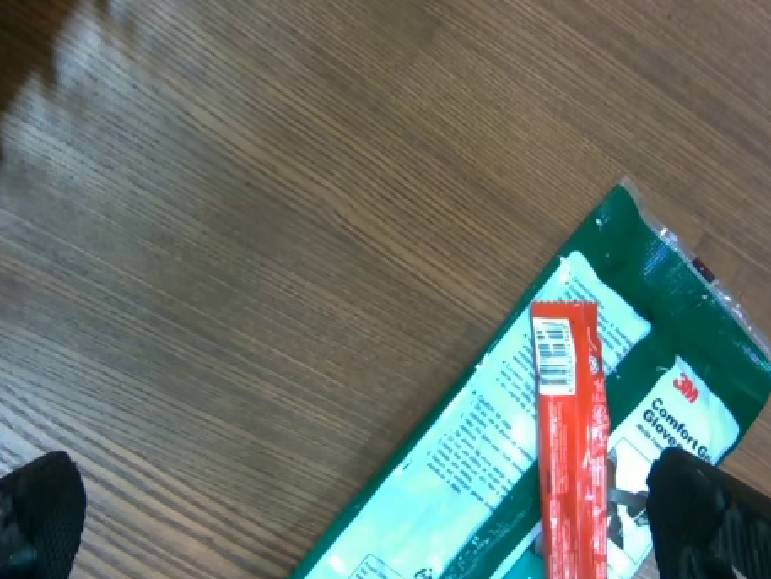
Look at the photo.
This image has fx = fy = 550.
Shifting my gaze from the red packet @ [572, 402] to the package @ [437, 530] in this shot, do my eyes move right or left?
1: right
2: left
2
With the camera turned upside down around its lens axis, which side of the red packet @ [572, 402] would the package be on, right or left?
1: right
2: left
1
